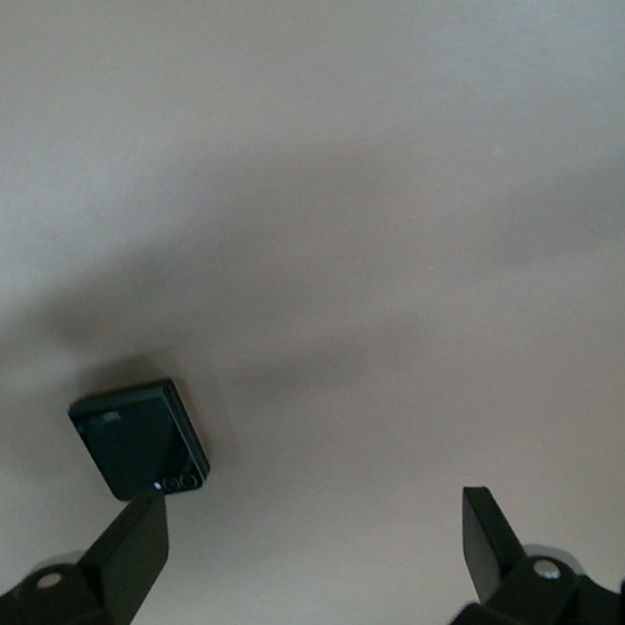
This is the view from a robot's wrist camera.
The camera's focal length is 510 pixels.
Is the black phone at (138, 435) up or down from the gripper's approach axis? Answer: down
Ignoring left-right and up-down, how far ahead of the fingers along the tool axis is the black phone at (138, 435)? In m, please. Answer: 0.165
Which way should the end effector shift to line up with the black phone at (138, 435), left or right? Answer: left
